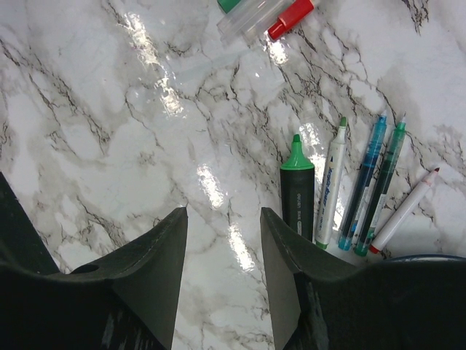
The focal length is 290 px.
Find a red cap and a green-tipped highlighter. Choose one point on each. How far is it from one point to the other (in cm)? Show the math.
Red cap: at (282, 25), depth ≈ 20.3 cm
Green-tipped highlighter: at (296, 171), depth ≈ 22.4 cm
Difference across the image ≈ 10.5 cm
Depth difference = 22.4 − 20.3 = 2.1 cm
Distance = √(difference across the image² + depth difference²) = √(10.5² + 2.1²) = 10.7 cm
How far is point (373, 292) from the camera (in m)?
0.036
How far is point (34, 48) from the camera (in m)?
0.235
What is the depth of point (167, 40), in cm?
22.3
